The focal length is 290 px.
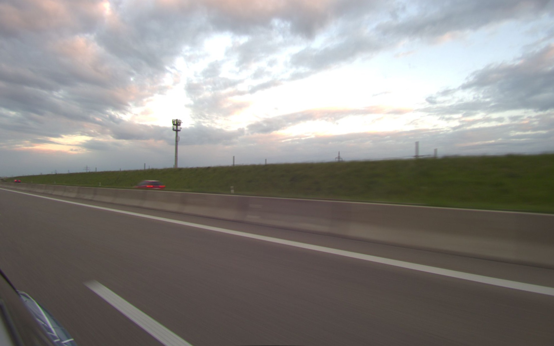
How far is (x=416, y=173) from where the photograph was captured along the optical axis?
27.9 m

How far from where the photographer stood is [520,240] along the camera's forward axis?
186 inches

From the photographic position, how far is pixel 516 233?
4.77 metres

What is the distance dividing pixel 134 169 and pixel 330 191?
64218 millimetres

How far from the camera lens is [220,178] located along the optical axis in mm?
46985

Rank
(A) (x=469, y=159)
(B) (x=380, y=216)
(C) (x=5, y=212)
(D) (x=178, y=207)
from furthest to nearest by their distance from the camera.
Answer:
1. (A) (x=469, y=159)
2. (C) (x=5, y=212)
3. (D) (x=178, y=207)
4. (B) (x=380, y=216)

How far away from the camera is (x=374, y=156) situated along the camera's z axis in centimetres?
3397

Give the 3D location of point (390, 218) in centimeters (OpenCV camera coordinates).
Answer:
(251, 98, 614)

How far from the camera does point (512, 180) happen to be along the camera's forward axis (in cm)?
2230

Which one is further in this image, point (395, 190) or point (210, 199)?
point (395, 190)

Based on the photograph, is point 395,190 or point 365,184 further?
point 365,184

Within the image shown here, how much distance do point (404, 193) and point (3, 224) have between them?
26841mm

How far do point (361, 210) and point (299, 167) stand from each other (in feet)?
108

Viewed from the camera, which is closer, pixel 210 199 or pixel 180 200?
pixel 210 199

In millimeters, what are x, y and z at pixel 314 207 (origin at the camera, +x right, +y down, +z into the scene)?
(1059, 886, 7391)

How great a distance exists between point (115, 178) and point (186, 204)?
75397mm

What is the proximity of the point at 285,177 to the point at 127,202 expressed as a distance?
25270 millimetres

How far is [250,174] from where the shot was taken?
4330 centimetres

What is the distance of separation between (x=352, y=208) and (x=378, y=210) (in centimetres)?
61

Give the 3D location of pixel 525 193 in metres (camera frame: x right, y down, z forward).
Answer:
(18.44, 1.48, 20.96)

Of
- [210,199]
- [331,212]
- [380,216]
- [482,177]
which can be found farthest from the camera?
[482,177]

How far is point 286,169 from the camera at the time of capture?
40007 millimetres

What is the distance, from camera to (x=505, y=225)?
193 inches
